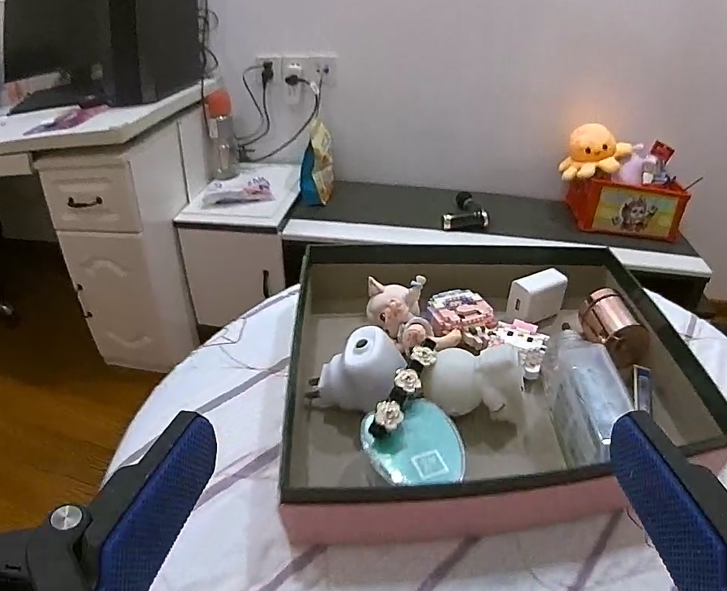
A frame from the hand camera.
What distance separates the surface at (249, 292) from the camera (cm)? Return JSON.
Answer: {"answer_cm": 129}
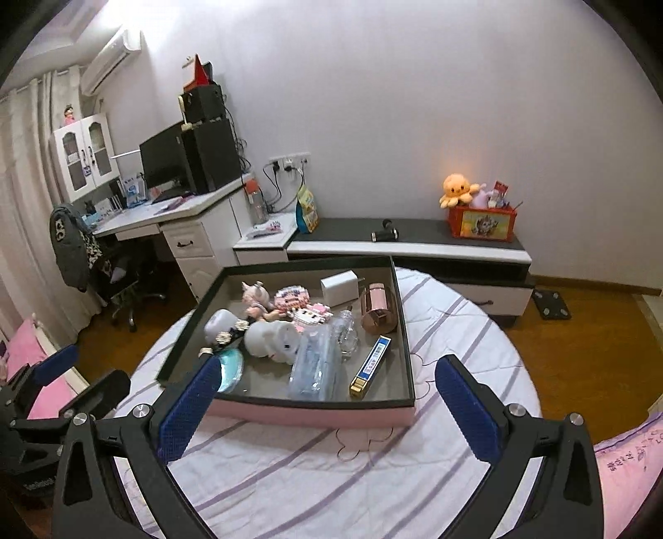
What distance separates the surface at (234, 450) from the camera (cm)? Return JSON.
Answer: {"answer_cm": 22}
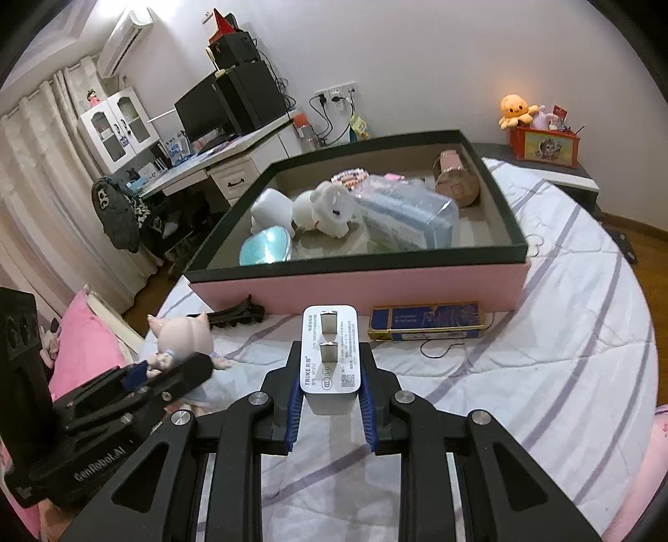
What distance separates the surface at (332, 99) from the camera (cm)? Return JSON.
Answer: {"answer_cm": 108}
